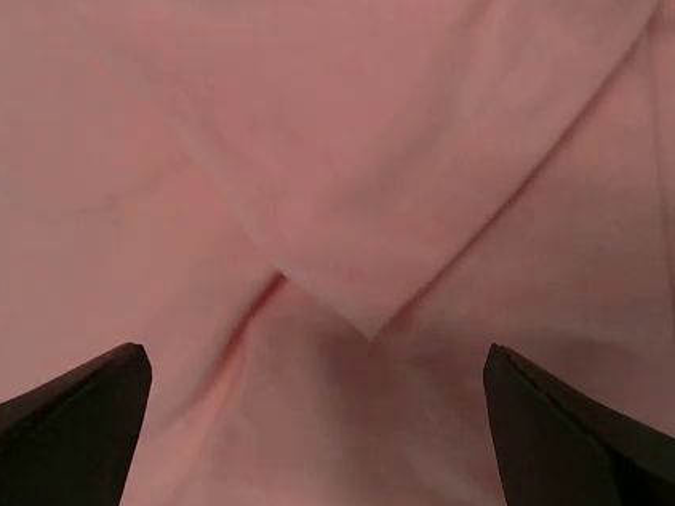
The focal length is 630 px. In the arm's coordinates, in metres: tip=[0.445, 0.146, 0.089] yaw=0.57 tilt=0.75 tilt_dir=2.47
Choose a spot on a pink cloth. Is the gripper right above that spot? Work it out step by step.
Pink cloth: at (319, 144)
Spot straight below the gripper: (388, 298)
Offset right in the image: about -0.025 m
Offset up in the image: about 0.053 m
Image right, in the arm's axes = (cos(yaw), sin(yaw)) = (cos(0.57), sin(0.57)) = (0.842, 0.540)
Image up, in the arm's axes = (-sin(yaw), cos(yaw)) = (-0.540, 0.842)
Move = offset right * image right + offset up * image up = -0.025 * (0.842, 0.540) + 0.053 * (-0.540, 0.842) = (-0.050, 0.031) m
Target = tip + move = (0.445, 0.146) + (-0.050, 0.031) = (0.395, 0.177) m
Length of the move = sqrt((-0.050)^2 + 0.031^2) = 0.059 m
Lined up (within 0.02 m)? 0.059 >= 0.02, so no
